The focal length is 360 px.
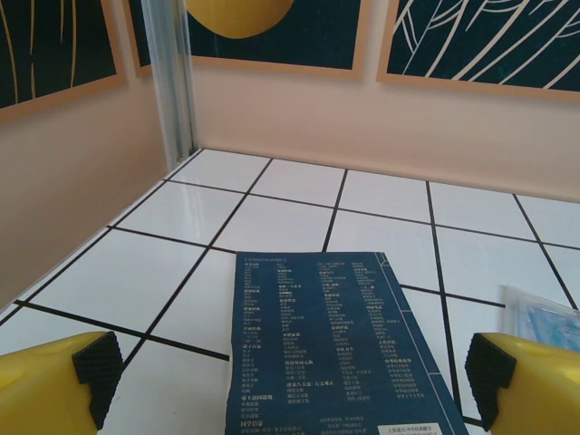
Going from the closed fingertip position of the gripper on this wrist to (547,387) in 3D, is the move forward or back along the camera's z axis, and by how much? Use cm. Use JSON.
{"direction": "back", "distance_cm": 2.7}

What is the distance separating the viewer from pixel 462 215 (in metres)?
0.379

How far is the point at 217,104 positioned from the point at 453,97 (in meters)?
0.305

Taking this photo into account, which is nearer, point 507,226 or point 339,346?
point 339,346

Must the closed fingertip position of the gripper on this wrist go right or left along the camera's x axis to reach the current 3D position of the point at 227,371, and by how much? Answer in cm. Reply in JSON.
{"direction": "left", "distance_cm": 3.9}

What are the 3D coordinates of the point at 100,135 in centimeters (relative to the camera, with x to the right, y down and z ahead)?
(-19.9, -8.9, 37.6)

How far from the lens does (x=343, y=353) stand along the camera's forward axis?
22.0 cm

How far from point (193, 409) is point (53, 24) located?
1.106ft

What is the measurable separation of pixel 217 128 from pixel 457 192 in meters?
0.333

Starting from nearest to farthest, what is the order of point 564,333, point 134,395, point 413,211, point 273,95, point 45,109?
point 134,395 → point 564,333 → point 45,109 → point 413,211 → point 273,95

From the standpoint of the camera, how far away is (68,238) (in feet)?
1.190

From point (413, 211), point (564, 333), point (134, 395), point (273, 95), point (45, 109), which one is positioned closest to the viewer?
point (134, 395)

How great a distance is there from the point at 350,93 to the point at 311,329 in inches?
12.61

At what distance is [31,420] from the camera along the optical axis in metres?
0.064

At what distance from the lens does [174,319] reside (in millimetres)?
250

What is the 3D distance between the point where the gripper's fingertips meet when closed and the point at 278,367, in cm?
12.7

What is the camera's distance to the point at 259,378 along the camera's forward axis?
8.00 inches

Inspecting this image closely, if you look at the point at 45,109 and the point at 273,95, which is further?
the point at 273,95

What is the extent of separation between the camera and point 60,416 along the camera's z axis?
0.234 feet

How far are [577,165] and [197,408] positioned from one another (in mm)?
487

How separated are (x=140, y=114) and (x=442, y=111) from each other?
0.370 m

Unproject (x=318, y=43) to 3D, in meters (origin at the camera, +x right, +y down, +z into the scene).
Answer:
(0.037, -0.212, 0.430)

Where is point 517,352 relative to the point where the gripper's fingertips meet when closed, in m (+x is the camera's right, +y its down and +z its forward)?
(0.049, -0.005, -0.016)

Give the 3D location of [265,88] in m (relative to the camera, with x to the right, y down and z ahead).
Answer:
(-0.029, -0.173, 0.471)

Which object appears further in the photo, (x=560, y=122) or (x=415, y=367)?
(x=560, y=122)

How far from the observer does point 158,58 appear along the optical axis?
17.44 inches

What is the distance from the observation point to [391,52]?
414 millimetres
